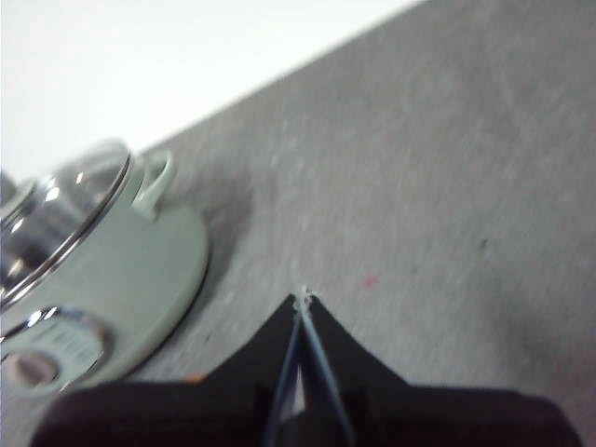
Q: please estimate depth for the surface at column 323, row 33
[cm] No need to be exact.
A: around 71 centimetres
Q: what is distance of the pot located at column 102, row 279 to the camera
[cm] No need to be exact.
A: around 34 centimetres
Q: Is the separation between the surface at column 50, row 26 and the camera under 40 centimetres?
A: no
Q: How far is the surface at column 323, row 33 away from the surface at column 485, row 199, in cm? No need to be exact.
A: around 49 centimetres
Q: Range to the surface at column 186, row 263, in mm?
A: around 408 millimetres
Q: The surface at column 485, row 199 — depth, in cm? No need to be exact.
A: around 33 centimetres
